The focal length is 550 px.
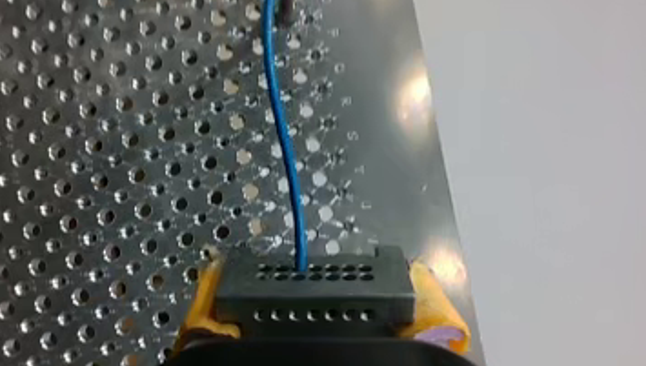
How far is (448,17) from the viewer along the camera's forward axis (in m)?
0.327

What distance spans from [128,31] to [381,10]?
0.473ft

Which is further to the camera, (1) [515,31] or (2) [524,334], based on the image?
(1) [515,31]

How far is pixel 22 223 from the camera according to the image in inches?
11.57

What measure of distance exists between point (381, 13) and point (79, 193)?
0.198m

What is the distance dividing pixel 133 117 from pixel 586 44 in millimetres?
266

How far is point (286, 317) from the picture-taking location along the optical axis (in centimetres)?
11.1

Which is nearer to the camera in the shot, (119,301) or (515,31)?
(119,301)

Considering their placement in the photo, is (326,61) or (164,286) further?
(326,61)

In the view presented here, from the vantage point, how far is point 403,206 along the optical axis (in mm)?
311

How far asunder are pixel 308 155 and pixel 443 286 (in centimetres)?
10.6

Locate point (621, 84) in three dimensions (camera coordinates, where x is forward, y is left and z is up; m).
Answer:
(0.331, -0.175, 0.057)

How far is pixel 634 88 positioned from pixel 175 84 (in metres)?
0.267

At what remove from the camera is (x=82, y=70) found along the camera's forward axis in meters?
0.307

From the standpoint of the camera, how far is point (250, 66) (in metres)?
0.315

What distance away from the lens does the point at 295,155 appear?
12.16 inches

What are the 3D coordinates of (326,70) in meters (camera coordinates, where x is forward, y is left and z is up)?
(0.316, -0.002, 0.064)

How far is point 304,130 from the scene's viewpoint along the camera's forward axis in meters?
0.311

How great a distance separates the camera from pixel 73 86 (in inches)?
11.96

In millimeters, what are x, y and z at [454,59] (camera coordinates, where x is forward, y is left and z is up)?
(324, -76, 72)

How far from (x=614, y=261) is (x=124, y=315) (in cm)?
27.7
